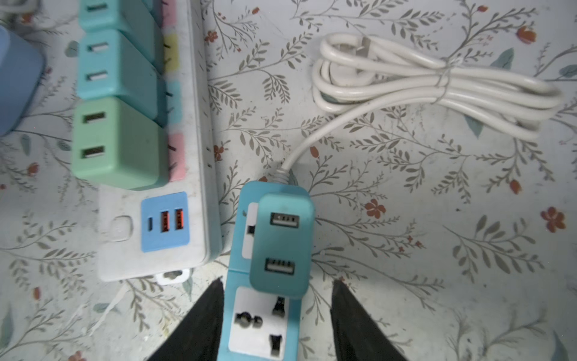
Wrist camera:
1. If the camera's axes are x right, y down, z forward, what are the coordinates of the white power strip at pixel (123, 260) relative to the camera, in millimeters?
-104, 53, 136
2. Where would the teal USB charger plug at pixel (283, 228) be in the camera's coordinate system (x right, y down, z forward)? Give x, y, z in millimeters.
2, 22, 88
